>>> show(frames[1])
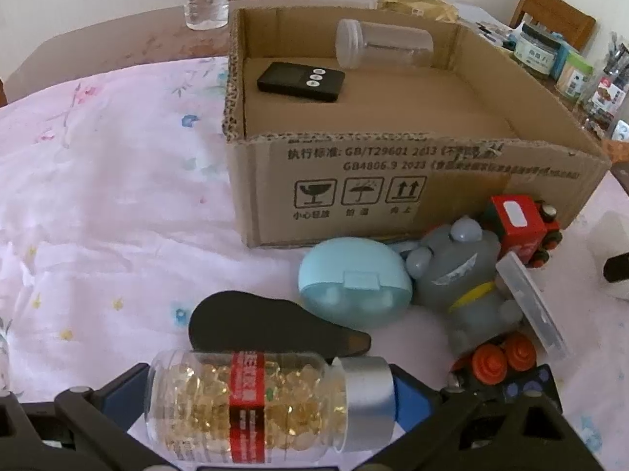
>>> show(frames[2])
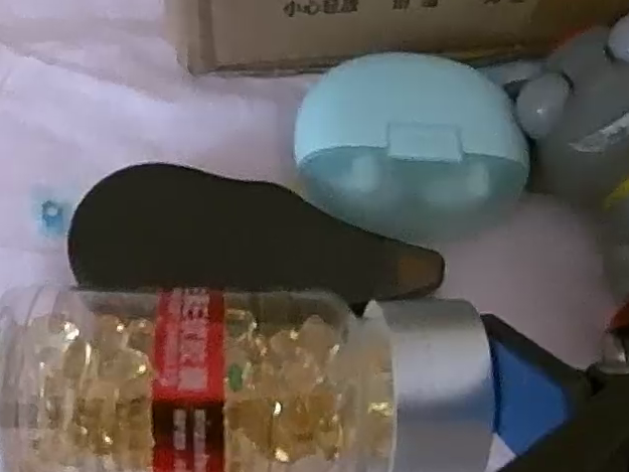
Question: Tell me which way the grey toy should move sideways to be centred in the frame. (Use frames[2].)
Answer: left

